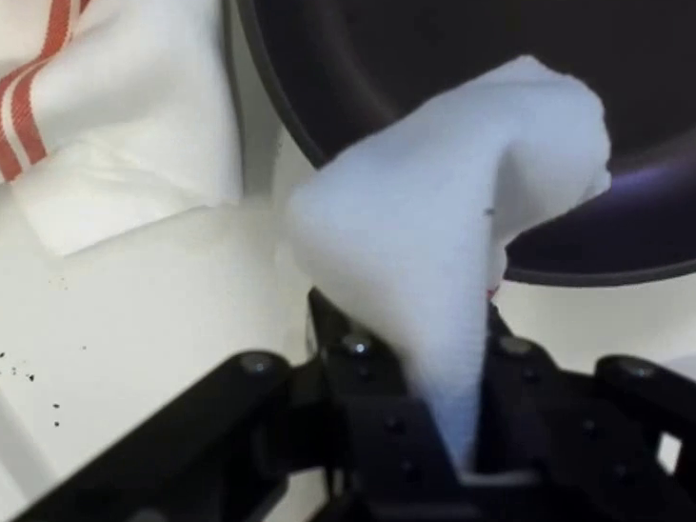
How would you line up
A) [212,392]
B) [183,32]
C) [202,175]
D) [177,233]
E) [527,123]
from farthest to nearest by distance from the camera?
1. [177,233]
2. [202,175]
3. [183,32]
4. [527,123]
5. [212,392]

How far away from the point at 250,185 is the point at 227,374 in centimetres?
25.9

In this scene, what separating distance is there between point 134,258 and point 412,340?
0.289 m

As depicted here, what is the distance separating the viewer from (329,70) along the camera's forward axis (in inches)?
12.89

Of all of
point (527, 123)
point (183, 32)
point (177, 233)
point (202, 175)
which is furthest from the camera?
point (177, 233)

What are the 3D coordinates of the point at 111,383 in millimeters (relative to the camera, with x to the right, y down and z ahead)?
(-147, 76, 422)

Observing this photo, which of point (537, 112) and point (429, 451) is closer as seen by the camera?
point (429, 451)

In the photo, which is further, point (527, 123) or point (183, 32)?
point (183, 32)

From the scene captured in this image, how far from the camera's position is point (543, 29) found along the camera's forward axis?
0.344 meters

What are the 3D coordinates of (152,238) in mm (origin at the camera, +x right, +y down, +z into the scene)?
(-109, -12, 379)

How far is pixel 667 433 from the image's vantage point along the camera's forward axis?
11.9 cm

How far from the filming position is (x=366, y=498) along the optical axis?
0.083 metres

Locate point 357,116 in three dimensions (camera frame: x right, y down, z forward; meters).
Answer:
(0.004, -0.070, 0.338)

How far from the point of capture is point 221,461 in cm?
10.3

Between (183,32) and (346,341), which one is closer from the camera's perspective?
(346,341)

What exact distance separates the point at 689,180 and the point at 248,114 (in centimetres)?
21.4

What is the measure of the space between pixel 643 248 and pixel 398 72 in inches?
5.47

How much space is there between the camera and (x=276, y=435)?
4.65 inches

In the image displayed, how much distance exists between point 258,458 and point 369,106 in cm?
25.5

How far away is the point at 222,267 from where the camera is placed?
0.390 m

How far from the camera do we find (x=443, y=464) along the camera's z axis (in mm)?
91

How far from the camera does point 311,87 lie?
31.7 cm

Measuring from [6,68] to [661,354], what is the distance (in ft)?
1.270
